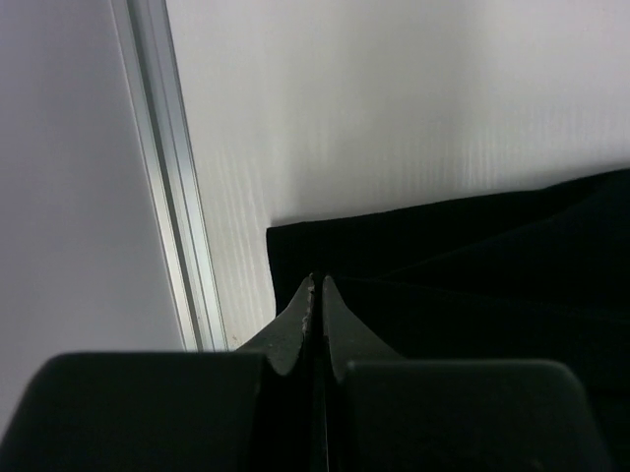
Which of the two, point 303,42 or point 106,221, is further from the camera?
Point 106,221
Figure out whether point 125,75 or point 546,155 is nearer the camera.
Point 546,155
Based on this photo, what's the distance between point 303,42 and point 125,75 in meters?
~0.111 m
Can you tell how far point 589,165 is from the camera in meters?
~0.189 m
